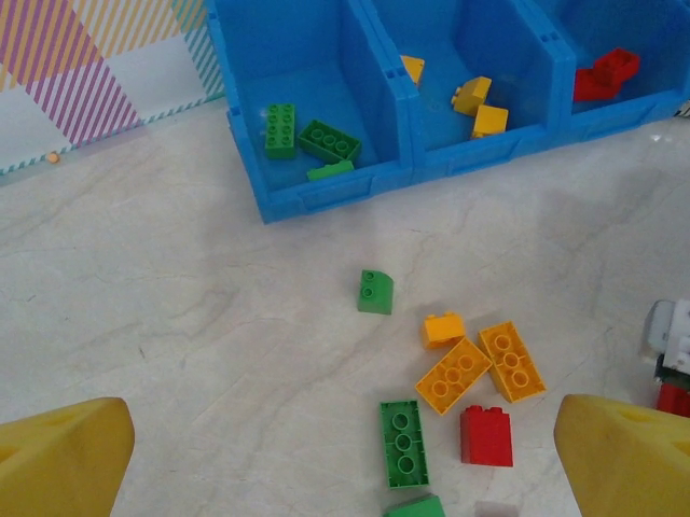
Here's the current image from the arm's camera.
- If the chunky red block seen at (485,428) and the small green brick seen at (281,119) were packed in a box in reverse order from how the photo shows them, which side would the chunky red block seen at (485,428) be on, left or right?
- left
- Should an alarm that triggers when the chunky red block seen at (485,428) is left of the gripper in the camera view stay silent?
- yes
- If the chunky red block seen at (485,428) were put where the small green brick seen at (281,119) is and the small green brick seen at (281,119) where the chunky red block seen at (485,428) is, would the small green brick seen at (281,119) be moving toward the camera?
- yes
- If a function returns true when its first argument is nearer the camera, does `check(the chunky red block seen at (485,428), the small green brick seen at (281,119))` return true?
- yes
